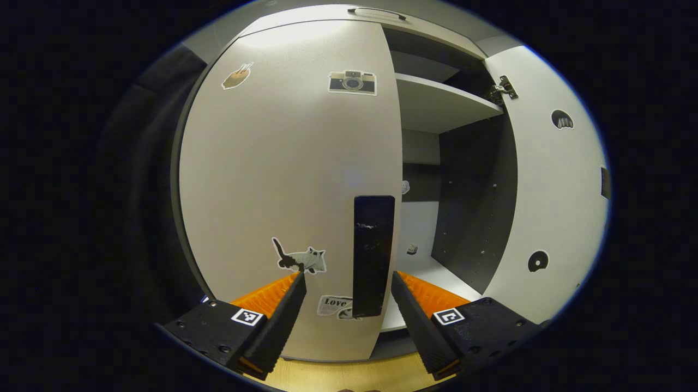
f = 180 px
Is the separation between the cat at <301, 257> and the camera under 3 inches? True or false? False
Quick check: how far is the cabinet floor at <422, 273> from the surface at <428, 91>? Approximately 18.5 inches
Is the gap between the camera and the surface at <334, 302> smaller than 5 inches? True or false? False
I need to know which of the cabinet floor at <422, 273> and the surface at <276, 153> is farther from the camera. The cabinet floor at <422, 273>
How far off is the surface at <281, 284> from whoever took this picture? Approximately 4.5 inches
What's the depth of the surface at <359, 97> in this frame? Approximately 5.5 inches
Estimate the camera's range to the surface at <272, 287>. Approximately 4.2 inches
